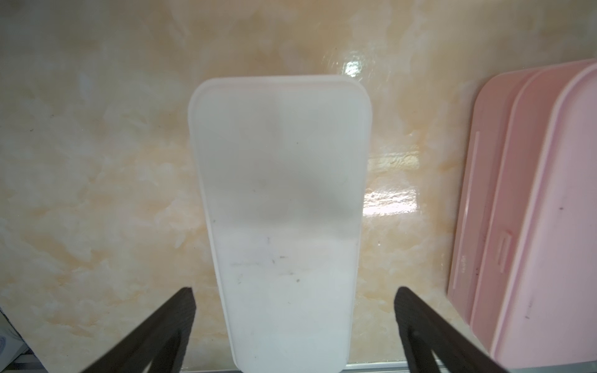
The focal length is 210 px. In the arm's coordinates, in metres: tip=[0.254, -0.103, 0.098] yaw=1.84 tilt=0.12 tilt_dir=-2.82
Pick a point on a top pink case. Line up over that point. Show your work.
Top pink case: pixel (523, 277)
Spot straight below the gripper: (296, 260)
Offset right in the picture ~ 0.140 m
Offset up in the picture ~ -0.017 m
Picture right, in the arm's axes = (cos(yaw), sin(yaw)) = (cos(1.84), sin(1.84)) = (-0.266, 0.964)
Picture up, in the arm's axes = (-sin(yaw), cos(yaw)) = (-0.964, -0.266)
Move = offset right * picture right + offset up * picture up = 0.140 * (-0.266, 0.964) + (-0.017) * (-0.964, -0.266) = (-0.021, 0.139) m
Goal = tip + move = (0.254, -0.103) + (-0.021, 0.139) = (0.233, 0.036) m
Length of the move = sqrt((-0.021)**2 + 0.139**2) = 0.141 m
Lined up already (within 0.02 m)? 0.141 >= 0.02, so no
